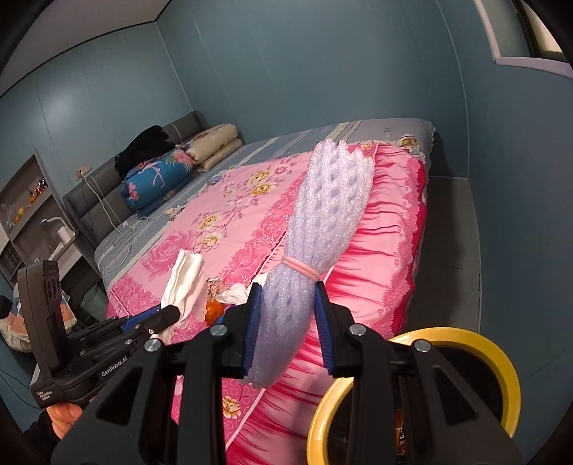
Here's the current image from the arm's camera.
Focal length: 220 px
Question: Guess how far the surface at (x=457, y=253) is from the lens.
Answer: approx. 83.4 centimeters

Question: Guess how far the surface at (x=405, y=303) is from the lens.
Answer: approx. 37.7 centimeters

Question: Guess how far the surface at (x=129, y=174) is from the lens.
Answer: approx. 135.5 centimeters

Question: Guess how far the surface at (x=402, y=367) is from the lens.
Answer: approx. 6.2 centimeters

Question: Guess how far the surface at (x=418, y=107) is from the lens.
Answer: approx. 111.0 centimeters

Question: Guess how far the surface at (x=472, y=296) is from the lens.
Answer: approx. 64.3 centimeters

